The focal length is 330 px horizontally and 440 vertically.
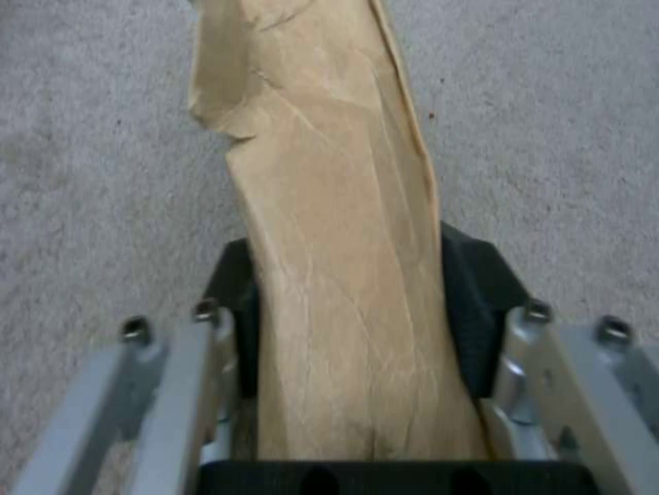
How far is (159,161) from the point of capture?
0.140 metres

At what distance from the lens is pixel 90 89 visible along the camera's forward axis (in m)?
0.147

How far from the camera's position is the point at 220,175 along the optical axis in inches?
5.57

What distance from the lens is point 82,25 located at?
0.519ft

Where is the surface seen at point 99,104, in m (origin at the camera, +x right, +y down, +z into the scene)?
(-0.101, -0.046, 0.145)

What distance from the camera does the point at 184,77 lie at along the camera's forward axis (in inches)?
6.17

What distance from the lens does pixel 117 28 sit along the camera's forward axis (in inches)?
6.35

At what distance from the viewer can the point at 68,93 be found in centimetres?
14.4

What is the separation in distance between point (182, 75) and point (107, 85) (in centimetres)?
3.2

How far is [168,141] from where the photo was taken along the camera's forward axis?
0.472ft

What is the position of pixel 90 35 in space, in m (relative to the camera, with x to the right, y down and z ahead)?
(-0.114, -0.075, 0.157)

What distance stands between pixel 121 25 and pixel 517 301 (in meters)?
0.190

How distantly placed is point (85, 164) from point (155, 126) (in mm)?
29

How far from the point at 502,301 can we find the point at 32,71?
0.640 ft

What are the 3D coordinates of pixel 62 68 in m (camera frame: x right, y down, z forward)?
(-0.120, -0.059, 0.148)
